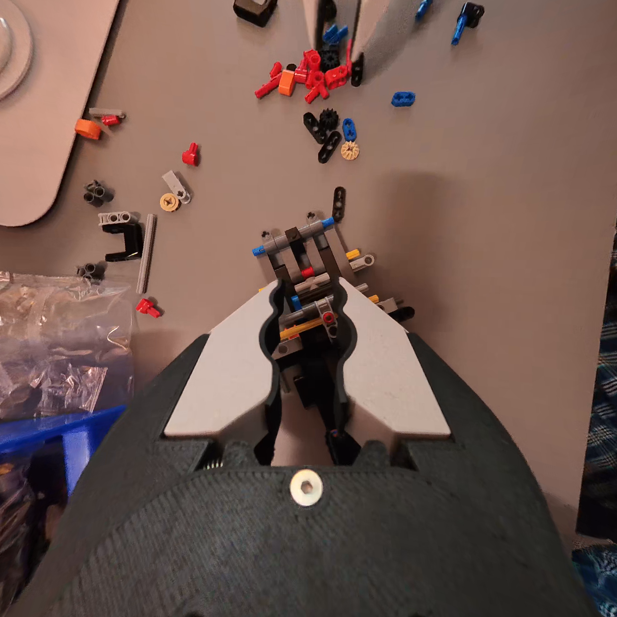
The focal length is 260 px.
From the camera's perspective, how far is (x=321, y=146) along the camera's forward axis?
7.14 inches

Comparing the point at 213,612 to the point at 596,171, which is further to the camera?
the point at 596,171

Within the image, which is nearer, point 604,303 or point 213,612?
point 213,612

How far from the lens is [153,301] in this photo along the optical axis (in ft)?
0.594

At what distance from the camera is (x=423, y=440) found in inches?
2.43

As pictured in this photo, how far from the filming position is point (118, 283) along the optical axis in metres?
0.174

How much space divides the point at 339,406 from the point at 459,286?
150 millimetres

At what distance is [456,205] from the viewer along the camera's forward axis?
18.3 cm

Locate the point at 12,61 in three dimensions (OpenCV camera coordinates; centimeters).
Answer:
(-20.6, -17.2, 18.0)

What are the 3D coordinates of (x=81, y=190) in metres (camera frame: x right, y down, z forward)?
(-0.162, -0.084, 0.184)

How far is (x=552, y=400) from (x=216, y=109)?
31.1 centimetres

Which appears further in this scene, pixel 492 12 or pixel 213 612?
pixel 492 12

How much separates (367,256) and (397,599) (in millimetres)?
156

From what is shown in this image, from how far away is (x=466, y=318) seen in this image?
0.180 m

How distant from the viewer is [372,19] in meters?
0.140

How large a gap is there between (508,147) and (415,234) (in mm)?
92

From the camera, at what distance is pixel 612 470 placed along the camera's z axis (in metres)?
0.233

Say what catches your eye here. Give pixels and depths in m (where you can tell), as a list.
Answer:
- crinkled clear plastic bag (60, 340)
- blue bin (49, 430): 0.113 m
- tan table (467, 200): 0.183 m
